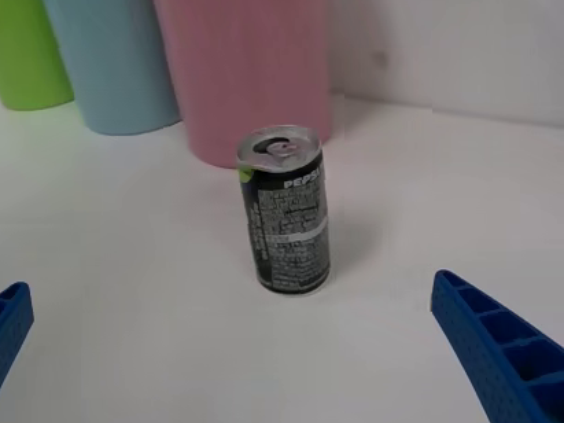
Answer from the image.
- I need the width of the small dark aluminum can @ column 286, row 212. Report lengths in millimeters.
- 50 mm.
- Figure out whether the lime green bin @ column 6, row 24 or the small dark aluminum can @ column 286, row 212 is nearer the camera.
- The small dark aluminum can.
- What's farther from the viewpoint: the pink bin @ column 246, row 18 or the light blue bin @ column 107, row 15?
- The light blue bin.
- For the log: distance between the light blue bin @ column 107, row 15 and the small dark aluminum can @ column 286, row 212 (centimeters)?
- 30.5 cm.
